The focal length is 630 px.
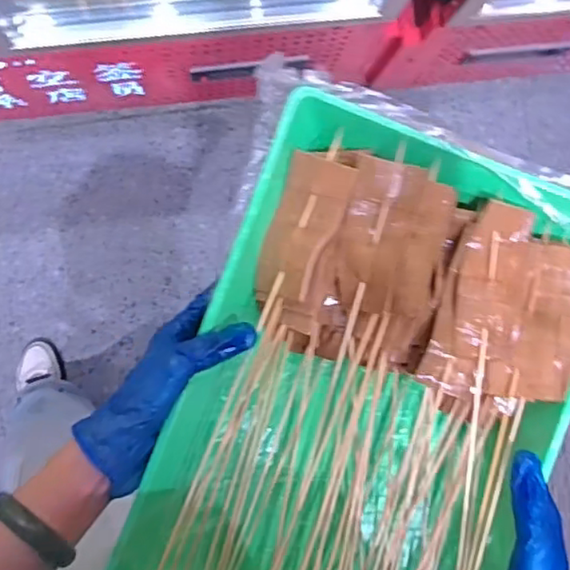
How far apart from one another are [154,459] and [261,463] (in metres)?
0.085

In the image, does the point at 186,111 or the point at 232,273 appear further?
the point at 186,111

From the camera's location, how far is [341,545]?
456mm

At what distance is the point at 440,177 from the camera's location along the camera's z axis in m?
0.461

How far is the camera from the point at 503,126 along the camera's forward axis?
1.362 meters

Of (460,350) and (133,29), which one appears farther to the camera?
(133,29)

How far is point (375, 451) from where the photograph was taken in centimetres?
47.4

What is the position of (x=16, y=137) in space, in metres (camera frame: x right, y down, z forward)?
(-0.535, -0.291, 1.300)

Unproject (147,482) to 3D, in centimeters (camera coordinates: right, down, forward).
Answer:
(-9.2, 13.4, 41.9)

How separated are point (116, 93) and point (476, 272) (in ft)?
2.887

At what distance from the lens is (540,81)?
1352mm

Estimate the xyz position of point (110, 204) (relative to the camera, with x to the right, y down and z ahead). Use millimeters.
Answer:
(-350, -159, 1298)

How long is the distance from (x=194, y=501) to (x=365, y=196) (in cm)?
24.4

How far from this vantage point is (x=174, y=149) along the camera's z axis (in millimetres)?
1280

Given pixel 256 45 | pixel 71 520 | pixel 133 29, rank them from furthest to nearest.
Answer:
pixel 256 45 > pixel 133 29 > pixel 71 520

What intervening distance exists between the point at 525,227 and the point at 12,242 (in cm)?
111.0

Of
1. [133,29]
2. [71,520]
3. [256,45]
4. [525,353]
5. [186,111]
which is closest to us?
[71,520]

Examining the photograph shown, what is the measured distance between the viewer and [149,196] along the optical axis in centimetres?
129.5

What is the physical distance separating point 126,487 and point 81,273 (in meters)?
0.962

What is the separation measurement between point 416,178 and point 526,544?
10.00 inches

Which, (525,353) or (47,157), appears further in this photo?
(47,157)

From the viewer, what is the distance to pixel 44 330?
1.297 meters

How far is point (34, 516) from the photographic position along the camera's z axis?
0.376 meters
